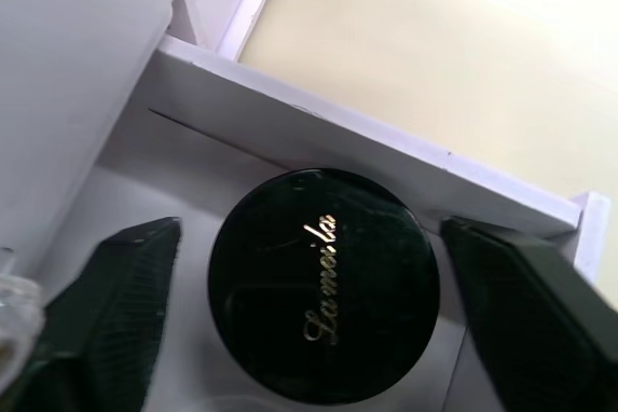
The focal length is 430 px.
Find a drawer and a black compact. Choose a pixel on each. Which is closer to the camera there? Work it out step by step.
Drawer: pixel (209, 127), depth ≈ 11.7 cm
Black compact: pixel (324, 292), depth ≈ 7.9 cm
Depths: 7.9 < 11.7
Answer: black compact
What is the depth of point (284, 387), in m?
0.08
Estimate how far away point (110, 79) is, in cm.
7.5
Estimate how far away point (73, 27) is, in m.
0.06
